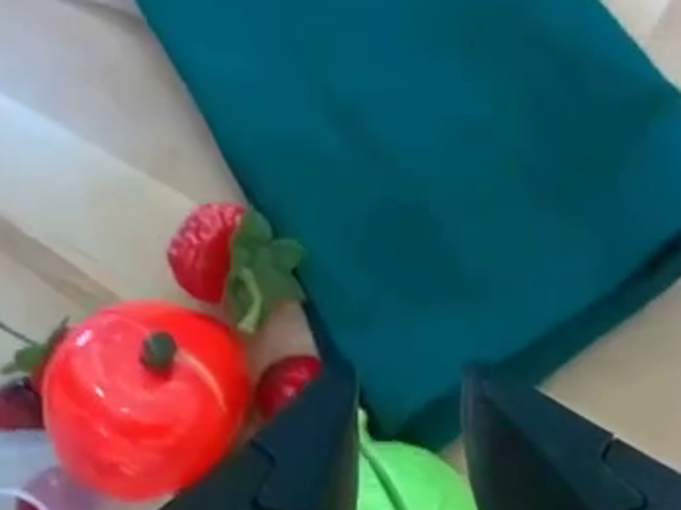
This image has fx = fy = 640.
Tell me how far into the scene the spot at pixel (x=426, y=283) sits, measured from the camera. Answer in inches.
7.1 in from the camera.
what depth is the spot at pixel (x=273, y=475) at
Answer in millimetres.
Somewhere near 65 mm.
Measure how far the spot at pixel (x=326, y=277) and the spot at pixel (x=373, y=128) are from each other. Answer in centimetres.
Somewhere around 4.7 cm.
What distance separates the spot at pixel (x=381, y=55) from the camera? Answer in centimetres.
About 19.7 cm.
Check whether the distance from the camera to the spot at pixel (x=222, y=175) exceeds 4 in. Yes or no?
Yes.
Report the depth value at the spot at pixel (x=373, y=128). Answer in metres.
That's 0.194 m.
